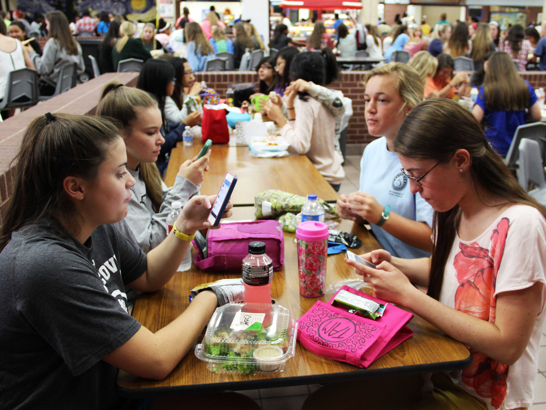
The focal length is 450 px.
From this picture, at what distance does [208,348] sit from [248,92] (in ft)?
14.5

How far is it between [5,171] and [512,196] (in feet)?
5.85

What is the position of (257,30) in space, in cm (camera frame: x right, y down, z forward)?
(-33, -364, 930)

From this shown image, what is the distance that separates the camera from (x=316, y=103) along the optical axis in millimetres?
3214

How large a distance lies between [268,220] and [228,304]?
72 centimetres

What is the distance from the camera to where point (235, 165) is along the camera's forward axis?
3108mm

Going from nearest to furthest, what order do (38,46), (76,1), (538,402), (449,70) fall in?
1. (538,402)
2. (449,70)
3. (38,46)
4. (76,1)

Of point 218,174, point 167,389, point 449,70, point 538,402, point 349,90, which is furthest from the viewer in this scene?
point 349,90

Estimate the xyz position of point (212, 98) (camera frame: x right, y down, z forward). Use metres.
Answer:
(-0.66, -1.15, 4.83)

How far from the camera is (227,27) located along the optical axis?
1489 centimetres

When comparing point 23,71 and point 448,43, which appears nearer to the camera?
point 23,71

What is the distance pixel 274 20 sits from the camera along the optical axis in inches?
677

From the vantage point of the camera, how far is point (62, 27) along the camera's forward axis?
637cm

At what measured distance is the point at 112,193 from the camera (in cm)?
122

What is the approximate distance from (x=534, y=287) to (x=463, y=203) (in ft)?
1.09

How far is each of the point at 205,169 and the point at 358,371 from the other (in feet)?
4.13

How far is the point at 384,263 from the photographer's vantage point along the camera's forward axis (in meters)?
1.39

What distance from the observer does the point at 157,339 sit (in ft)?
3.75

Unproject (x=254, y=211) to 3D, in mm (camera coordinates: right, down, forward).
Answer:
(-97, 32, 2332)

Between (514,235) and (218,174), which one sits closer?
(514,235)

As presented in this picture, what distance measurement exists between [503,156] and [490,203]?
337 centimetres

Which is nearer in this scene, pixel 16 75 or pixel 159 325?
pixel 159 325

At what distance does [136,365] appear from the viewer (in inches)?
43.0
